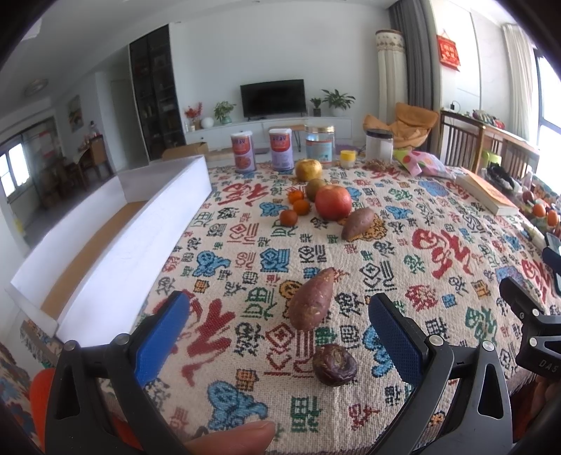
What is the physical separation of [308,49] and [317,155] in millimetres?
2697

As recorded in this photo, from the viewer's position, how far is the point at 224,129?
8.862ft

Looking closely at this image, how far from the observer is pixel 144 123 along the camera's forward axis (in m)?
2.670

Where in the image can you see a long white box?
(133,242)

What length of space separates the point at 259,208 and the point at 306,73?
110.72 inches

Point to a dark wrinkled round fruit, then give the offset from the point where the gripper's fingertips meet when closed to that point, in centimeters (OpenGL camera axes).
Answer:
(333, 363), offset (4.9, -8.1, -2.9)

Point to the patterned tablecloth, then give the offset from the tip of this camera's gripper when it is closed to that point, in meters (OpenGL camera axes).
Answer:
[438, 251], offset (0.264, 0.002, -0.152)

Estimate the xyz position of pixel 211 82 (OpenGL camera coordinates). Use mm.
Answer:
(-928, 2113, -2432)

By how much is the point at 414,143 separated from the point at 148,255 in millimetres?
2087

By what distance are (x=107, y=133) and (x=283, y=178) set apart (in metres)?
4.451

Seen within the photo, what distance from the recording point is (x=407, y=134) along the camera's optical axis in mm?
1604

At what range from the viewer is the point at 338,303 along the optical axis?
0.794 feet

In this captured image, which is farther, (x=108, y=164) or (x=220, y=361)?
(x=108, y=164)

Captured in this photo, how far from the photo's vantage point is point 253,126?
266.3cm

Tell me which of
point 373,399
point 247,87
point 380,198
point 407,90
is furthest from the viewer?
point 247,87

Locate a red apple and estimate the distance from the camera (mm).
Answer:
[332, 202], 356 mm

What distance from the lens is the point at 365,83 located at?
2.273 meters

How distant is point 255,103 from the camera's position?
8.486 feet

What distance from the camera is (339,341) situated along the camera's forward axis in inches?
7.90

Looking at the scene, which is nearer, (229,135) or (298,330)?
(298,330)

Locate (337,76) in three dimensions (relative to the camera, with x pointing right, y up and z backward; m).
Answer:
(0.807, 2.091, -2.272)
